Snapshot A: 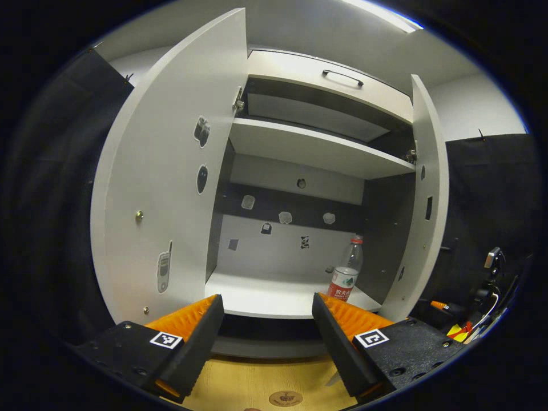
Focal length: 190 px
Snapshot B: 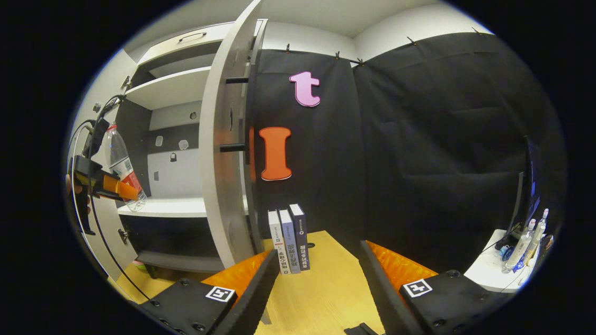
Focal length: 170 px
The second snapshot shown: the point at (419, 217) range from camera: 61.1 cm
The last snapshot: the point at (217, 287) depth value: 6.4 cm
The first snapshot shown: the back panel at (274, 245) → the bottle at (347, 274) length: 30.5 cm
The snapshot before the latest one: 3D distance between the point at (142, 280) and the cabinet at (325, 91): 52.1 cm
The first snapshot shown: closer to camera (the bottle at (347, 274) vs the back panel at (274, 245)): the bottle
